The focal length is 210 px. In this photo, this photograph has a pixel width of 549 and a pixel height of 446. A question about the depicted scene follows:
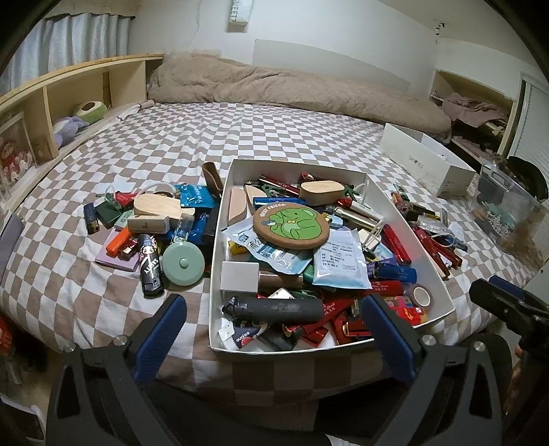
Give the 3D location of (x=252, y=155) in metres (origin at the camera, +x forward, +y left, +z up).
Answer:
(0.490, 0.050, 0.196)

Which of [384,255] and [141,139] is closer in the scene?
[384,255]

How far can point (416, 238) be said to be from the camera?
0.835ft

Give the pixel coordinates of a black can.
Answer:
[151, 264]

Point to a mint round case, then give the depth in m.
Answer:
(184,262), 0.213 m

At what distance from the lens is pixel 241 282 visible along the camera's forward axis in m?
0.206

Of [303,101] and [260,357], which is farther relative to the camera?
[303,101]

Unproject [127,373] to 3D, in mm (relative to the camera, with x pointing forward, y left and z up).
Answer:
(47, 49, -46)

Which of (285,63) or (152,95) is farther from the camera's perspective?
(285,63)

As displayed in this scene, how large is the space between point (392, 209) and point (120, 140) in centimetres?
74.4

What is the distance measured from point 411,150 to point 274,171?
494 mm

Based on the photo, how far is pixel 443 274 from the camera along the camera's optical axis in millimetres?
242

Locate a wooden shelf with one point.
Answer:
(69, 89)

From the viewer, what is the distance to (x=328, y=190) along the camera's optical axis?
0.330 metres

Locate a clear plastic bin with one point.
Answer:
(508, 206)

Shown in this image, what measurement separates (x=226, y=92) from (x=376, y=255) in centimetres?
103.9

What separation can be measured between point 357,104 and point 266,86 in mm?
495

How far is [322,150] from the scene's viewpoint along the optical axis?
0.562 metres

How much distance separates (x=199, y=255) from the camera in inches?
8.87

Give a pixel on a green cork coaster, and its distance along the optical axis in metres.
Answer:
(292, 223), 0.259 metres

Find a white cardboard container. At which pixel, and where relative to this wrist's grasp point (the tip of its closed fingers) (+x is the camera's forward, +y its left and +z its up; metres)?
(220, 240), offset (0.094, 0.056, 0.029)

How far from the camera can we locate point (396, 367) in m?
0.064

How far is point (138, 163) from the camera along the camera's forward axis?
40.1 centimetres
